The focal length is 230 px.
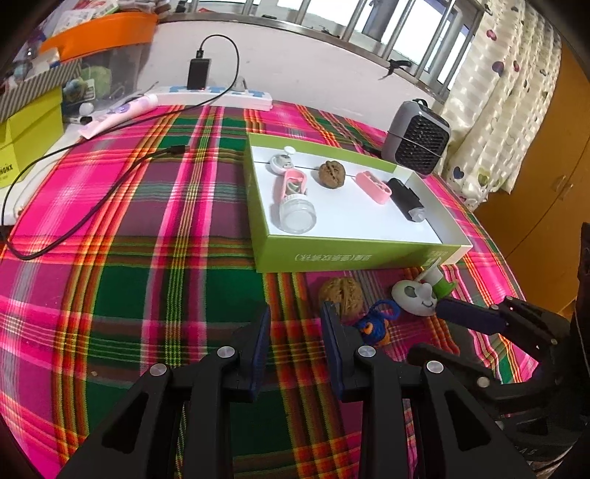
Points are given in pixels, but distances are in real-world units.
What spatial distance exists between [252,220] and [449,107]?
2.675 ft

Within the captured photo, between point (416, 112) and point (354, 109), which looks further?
point (354, 109)

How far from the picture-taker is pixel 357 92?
0.54 m

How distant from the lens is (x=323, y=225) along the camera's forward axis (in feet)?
0.65

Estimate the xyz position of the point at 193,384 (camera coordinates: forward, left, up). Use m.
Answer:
(0.062, 0.035, -0.046)

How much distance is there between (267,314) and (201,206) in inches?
4.40

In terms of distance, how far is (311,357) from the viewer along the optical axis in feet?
0.40

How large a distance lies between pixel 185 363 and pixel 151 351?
2.1 cm

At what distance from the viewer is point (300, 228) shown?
17.2cm

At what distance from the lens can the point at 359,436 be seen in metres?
0.09

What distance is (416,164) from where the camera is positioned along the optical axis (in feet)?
1.12

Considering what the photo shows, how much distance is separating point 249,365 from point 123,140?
0.30 metres

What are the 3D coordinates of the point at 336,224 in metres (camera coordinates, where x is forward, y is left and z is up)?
(0.204, -0.037, 0.024)

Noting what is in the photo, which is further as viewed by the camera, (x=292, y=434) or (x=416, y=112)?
(x=416, y=112)

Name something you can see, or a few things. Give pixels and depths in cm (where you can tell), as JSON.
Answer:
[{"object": "black cable", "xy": [93, 210]}, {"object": "walnut", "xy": [340, 295], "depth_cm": 13.8}, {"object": "white smiley disc", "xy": [413, 296], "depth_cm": 15.0}, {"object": "power strip", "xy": [246, 101], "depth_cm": 34.9}, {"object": "green box", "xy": [353, 256], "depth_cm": 15.4}, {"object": "grey fan heater", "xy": [416, 141], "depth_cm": 30.9}]

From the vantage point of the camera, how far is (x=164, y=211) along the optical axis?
0.16 meters

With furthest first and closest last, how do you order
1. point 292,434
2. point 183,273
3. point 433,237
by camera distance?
point 433,237 > point 183,273 > point 292,434

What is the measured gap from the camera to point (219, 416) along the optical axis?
48 millimetres
